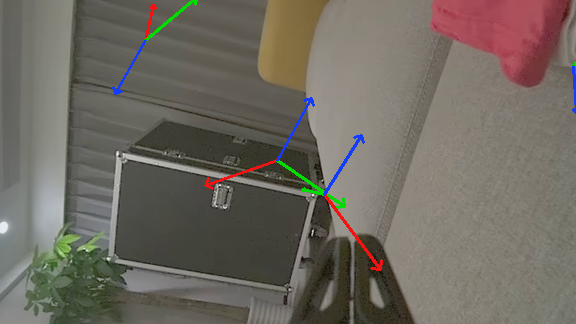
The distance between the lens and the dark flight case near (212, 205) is 9 ft.
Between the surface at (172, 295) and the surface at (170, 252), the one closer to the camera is the surface at (170, 252).
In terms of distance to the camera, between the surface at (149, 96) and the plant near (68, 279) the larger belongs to the surface at (149, 96).
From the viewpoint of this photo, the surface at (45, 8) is 12 ft away.
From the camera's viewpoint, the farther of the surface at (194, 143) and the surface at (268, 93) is the surface at (268, 93).
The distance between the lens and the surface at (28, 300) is 11 ft.
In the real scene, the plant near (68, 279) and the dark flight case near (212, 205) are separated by 4 ft, point to point.
